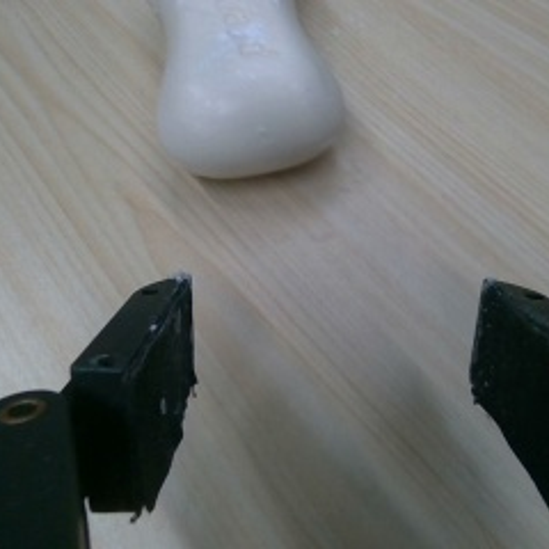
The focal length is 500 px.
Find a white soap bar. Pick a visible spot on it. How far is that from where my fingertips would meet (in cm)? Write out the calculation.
Where the fingertips would meet: at (324, 303), depth ≈ 11.2 cm
White soap bar: at (250, 101), depth ≈ 12.4 cm
Ahead = object depth - fingertip depth = 12.4 - 11.2 = 1.2 cm
Right of the fingertips ≈ -1.7 cm
Down from the fingertips ≈ -5.0 cm
Straight-line distance = √(ahead² + right² + down²) = √(1.2² + (-1.7)² + (-5.0)²) = 5.4 cm
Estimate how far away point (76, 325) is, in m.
0.133
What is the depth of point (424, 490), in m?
0.116
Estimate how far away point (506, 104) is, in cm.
15.9
